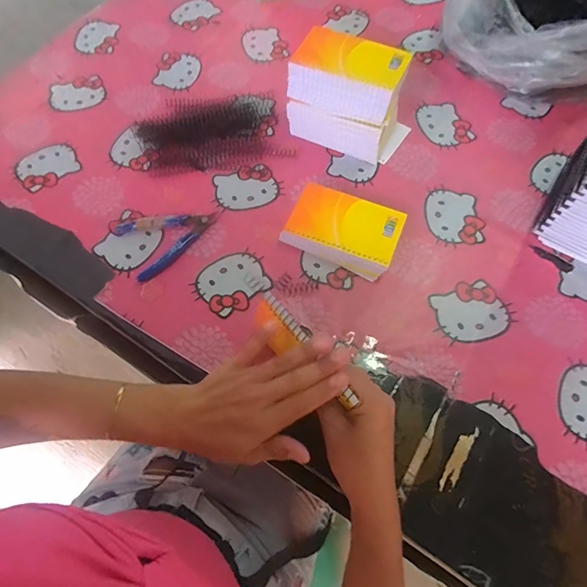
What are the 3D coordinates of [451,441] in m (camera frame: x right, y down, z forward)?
(0.159, 0.149, 0.392)

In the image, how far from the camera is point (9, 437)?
0.336 meters

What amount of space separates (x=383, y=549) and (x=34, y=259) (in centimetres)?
49.4

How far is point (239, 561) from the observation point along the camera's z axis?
41.0 cm

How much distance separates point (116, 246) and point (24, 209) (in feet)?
0.464

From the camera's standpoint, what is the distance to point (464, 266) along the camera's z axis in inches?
18.54

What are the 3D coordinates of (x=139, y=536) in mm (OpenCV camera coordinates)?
(-106, 168, 268)

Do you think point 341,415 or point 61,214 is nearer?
point 341,415

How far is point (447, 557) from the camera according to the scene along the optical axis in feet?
1.153

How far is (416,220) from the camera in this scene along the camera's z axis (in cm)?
50.1

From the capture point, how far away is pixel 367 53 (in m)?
0.478

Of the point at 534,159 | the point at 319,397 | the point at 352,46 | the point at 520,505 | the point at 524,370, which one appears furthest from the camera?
the point at 534,159

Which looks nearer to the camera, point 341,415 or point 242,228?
point 341,415

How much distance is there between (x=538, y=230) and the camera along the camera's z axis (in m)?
0.483

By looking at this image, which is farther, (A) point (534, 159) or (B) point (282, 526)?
(A) point (534, 159)

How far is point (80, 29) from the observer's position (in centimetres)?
65.9

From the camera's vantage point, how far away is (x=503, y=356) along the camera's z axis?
0.425m

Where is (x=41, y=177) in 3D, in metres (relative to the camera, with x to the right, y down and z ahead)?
(-0.342, -0.157, 0.529)

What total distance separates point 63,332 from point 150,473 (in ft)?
3.377

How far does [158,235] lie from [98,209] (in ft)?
0.310

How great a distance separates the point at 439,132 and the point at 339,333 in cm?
34.5

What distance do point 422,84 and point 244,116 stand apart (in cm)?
27.9

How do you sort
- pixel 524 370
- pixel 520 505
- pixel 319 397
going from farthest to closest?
pixel 524 370
pixel 520 505
pixel 319 397
